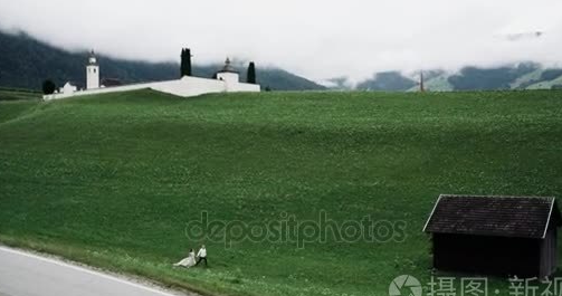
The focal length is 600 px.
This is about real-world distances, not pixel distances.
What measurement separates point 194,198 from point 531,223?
25507mm

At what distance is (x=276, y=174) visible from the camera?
2107 inches

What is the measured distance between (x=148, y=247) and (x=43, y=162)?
85.1ft

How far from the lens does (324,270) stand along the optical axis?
1326 inches

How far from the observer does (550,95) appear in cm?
7654

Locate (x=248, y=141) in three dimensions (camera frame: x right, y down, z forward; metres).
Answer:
(-3.46, -0.71, 64.44)

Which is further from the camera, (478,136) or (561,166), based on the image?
(478,136)

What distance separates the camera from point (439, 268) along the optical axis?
34.7 m

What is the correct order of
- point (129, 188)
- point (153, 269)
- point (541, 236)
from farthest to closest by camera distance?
point (129, 188) > point (541, 236) > point (153, 269)

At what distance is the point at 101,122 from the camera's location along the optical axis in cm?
7528

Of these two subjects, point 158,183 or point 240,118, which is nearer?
point 158,183

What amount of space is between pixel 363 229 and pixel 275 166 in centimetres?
1585

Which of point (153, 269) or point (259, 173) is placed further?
point (259, 173)

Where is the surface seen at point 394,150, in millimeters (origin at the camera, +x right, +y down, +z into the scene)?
(11165, 219, 58681)

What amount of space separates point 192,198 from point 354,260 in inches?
649

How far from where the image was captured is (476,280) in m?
32.4

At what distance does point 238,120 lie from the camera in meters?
73.1

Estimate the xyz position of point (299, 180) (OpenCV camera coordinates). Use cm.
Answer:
(164, 279, 5172)

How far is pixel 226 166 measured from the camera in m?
56.4

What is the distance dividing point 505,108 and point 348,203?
34857mm

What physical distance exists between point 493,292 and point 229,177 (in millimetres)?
28390

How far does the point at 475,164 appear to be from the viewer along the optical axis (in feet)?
175

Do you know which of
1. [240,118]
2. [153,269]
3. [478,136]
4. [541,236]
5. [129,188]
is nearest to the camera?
[153,269]
